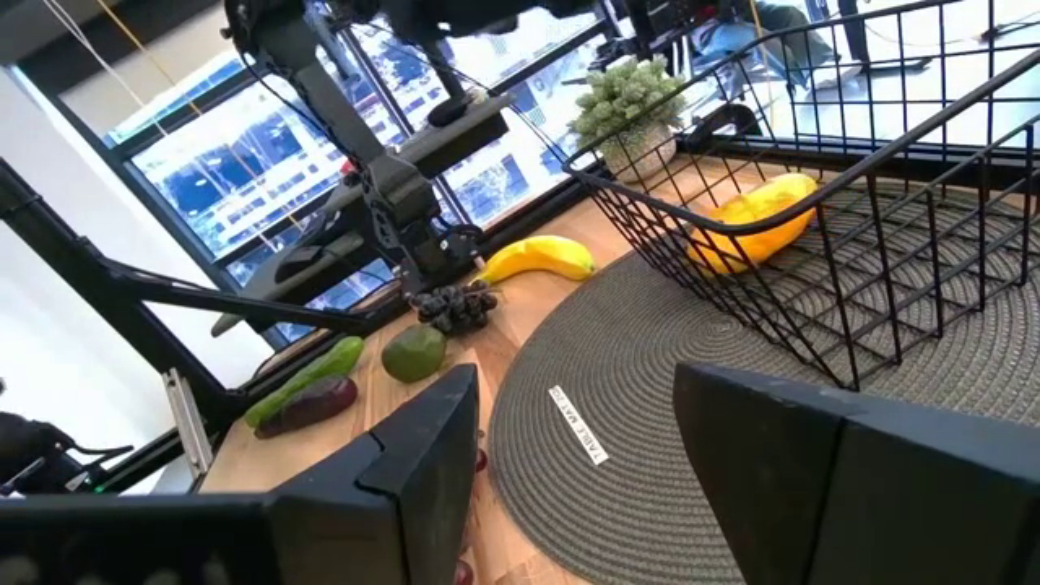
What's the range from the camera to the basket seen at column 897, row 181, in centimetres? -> About 40.7 cm
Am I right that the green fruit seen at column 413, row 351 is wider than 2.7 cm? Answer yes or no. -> Yes
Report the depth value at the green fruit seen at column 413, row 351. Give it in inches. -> About 21.0 in
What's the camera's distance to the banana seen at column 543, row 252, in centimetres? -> About 59.1 cm
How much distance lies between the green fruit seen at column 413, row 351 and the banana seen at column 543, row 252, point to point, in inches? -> About 7.0 in
